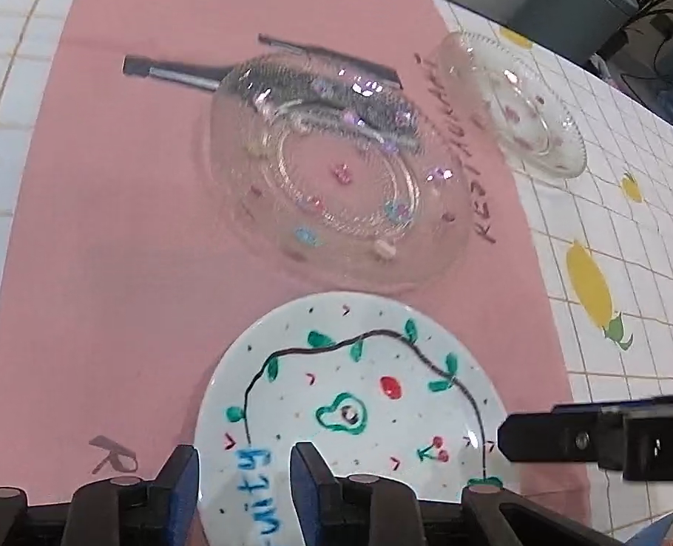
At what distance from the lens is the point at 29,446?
0.160 metres

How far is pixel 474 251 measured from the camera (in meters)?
0.316

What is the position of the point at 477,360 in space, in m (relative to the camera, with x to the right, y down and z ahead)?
(0.073, 0.044, 0.277)

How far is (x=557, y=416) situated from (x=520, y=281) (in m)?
0.148

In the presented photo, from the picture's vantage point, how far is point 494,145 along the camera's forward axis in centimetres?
38.5

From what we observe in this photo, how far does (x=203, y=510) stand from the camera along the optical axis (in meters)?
0.166

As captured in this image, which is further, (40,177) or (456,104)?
(456,104)

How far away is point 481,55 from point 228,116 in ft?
0.911

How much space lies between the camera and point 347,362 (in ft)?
0.760

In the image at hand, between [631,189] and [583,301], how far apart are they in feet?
0.699

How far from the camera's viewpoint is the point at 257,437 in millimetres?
196

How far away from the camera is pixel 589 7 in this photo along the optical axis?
133.0cm

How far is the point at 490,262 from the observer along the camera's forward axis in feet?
1.046

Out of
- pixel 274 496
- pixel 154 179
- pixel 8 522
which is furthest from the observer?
pixel 154 179

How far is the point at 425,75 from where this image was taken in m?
0.393

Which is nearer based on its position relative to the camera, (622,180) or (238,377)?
(238,377)

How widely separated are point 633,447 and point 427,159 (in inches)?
8.97

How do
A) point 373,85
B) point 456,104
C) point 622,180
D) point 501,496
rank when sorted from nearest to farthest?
point 501,496 → point 373,85 → point 456,104 → point 622,180

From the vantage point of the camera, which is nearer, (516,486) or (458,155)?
(516,486)

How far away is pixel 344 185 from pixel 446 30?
0.261 m

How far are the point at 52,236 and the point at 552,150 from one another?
379 millimetres

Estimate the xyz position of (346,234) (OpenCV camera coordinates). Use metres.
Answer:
(0.005, -0.019, 0.271)

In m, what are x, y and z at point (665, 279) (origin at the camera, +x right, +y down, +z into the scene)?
(0.306, -0.002, 0.444)
